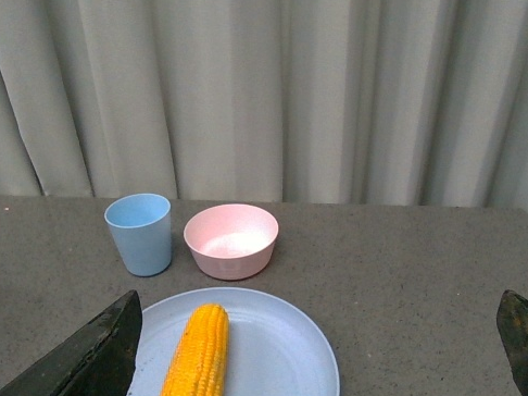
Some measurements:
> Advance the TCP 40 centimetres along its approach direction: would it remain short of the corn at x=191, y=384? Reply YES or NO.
NO
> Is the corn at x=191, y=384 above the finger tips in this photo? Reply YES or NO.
NO
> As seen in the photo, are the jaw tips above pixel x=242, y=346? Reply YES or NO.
YES
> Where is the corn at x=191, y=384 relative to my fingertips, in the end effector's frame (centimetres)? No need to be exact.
left 8 centimetres, then down 23 centimetres, then forward 15 centimetres
